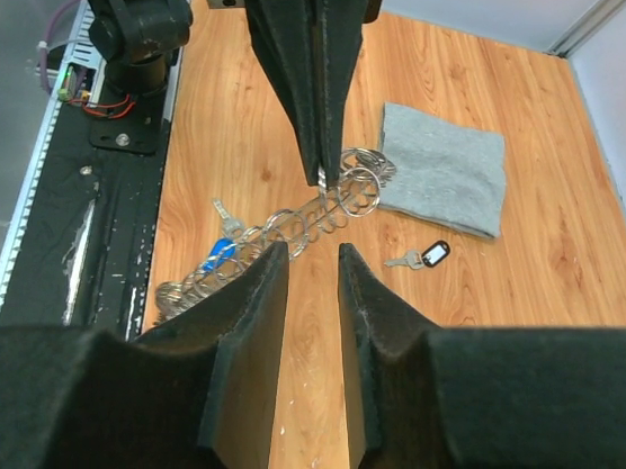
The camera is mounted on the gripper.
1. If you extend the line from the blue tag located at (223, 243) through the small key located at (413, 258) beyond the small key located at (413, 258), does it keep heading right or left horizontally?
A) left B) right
B) right
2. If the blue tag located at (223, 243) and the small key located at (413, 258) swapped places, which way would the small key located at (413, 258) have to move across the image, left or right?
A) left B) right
A) left
